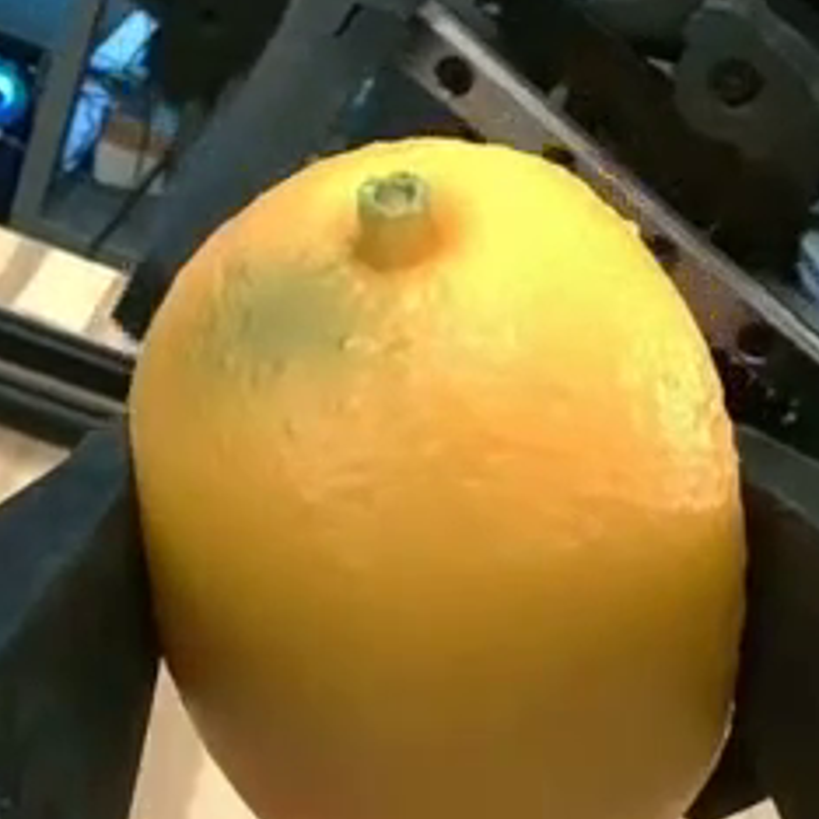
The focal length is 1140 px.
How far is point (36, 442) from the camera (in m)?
0.579
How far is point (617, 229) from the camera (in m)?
0.093
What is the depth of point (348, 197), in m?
0.089
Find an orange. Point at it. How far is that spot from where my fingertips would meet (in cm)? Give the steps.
Where the fingertips would meet: pixel (434, 487), depth ≈ 11.0 cm
Orange: pixel (439, 463), depth ≈ 7.9 cm
Ahead = object depth - fingertip depth = 7.9 - 11.0 = -3.1 cm
Right of the fingertips ≈ -0.2 cm
Down from the fingertips ≈ -0.7 cm
Distance = sqrt(ahead^2 + right^2 + down^2) = sqrt((-3.1)^2 + (-0.2)^2 + (-0.7)^2) = 3.2 cm
